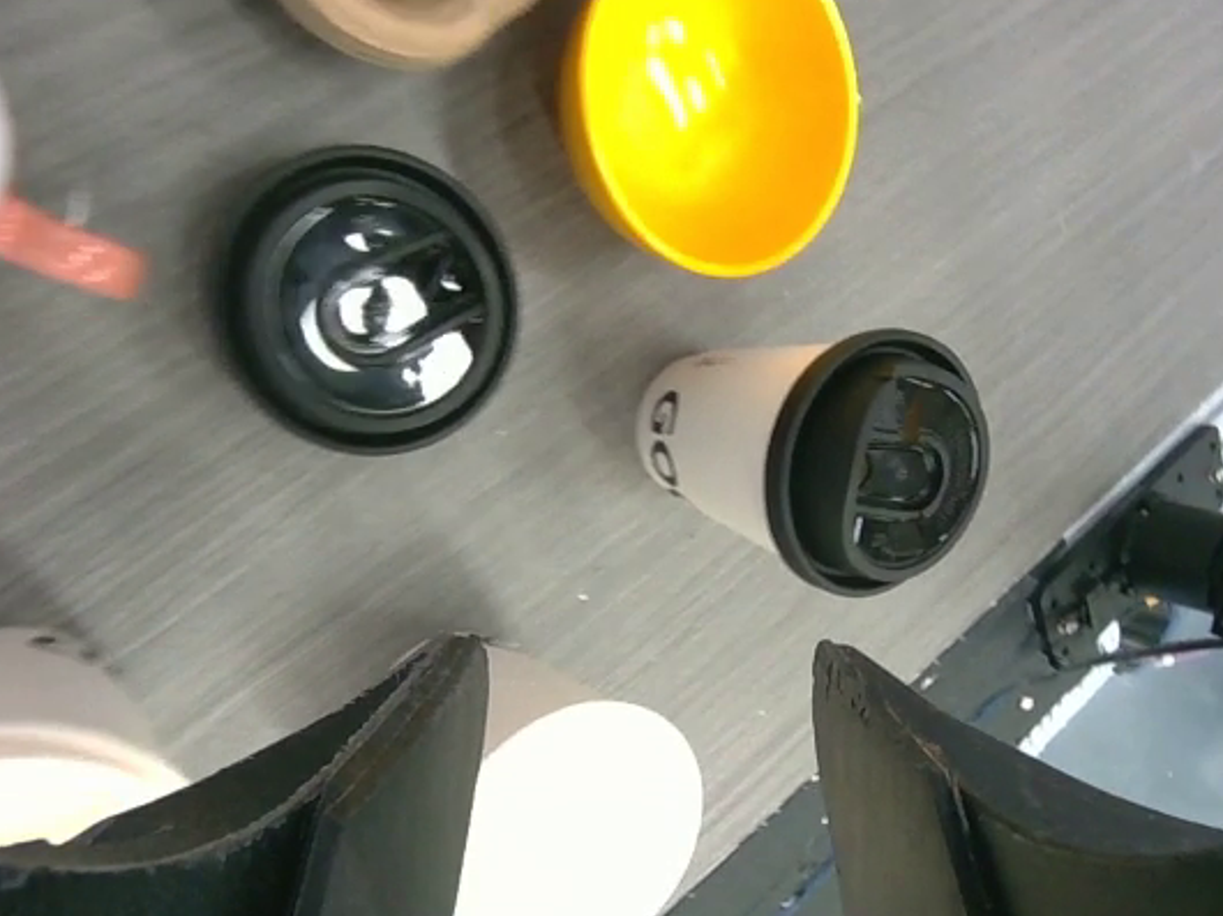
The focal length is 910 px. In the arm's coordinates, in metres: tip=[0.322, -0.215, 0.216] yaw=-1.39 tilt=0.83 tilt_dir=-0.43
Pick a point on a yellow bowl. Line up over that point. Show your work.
Yellow bowl: at (711, 123)
Spot straight below the gripper: (343, 481)
Offset right in the image ≈ 0.135 m
Offset up in the image ≈ 0.127 m
Image right, in the arm's axes = (cos(yaw), sin(yaw)) = (cos(-1.39), sin(-1.39)) = (0.180, -0.984)
Image up, in the arm's axes = (-sin(yaw), cos(yaw)) = (0.984, 0.180)
Move = offset right * image right + offset up * image up = 0.135 * (0.180, -0.984) + 0.127 * (0.984, 0.180) = (0.149, -0.110) m
Goal = tip + move = (0.322, -0.215) + (0.149, -0.110) = (0.471, -0.325) m
Distance to move = sqrt(0.149^2 + (-0.110)^2) = 0.185 m
Lined up before moving (within 0.02 m)? 0.185 >= 0.02, so no
